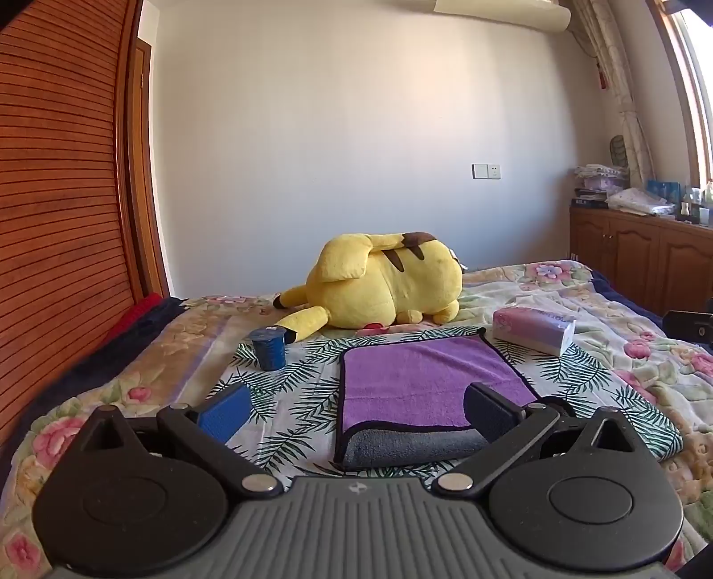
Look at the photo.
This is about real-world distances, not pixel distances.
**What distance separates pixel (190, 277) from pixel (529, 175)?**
My estimate is 6.8 ft.

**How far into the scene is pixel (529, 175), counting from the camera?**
Close to 5.3 ft.

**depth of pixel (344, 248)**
Around 2.4 ft.

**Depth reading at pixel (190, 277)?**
5.8 ft, roughly.

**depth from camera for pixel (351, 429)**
Pixel (351, 429) sits about 1.1 ft away.

